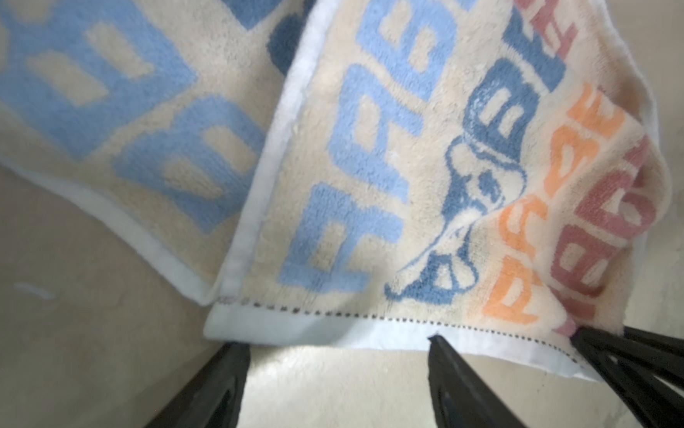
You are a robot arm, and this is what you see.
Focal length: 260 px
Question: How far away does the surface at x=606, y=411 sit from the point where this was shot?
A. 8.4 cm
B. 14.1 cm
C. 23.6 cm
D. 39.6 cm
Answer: C.

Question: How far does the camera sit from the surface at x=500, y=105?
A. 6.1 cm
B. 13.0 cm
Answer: B.

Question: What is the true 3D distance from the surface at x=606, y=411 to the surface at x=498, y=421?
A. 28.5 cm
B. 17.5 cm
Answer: A.

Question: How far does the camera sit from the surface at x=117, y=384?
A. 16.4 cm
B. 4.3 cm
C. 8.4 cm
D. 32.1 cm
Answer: C.

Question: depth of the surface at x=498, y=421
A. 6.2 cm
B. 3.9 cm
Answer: A.

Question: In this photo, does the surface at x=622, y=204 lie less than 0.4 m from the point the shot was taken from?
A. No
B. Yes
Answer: B.

